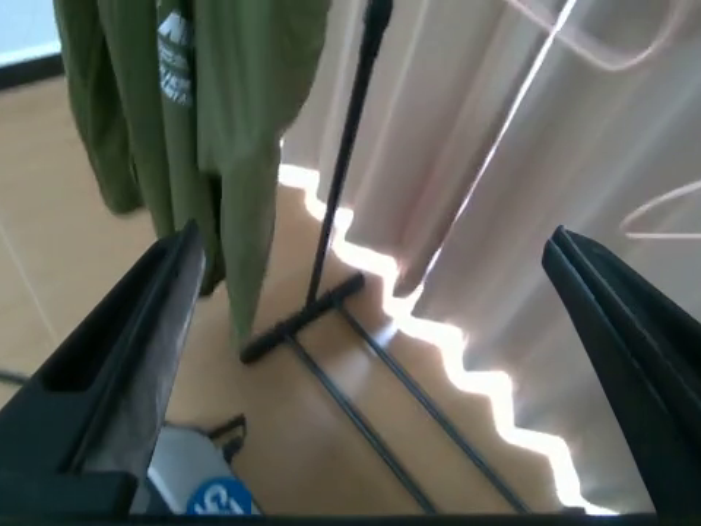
Between pixel [34, 326] and pixel [506, 40], the one closer to the camera is pixel [506, 40].
Of the two, pixel [342, 307] and pixel [470, 195], the one nearest the camera is pixel [470, 195].
The camera sees pixel [32, 253] at a depth of 46 inches.
The direct distance between pixel [32, 253] and pixel [342, 307] works out to 31 inches.
From where the picture was taken, pixel [614, 142] is about 26 inches away.
The distance from the camera to pixel [422, 174] is 38 inches.
A straight line from pixel [470, 195] to pixel [422, 174] would be 4 inches long.
The Euclidean distance from pixel [506, 40] to pixel [614, 142] measures 8 inches.
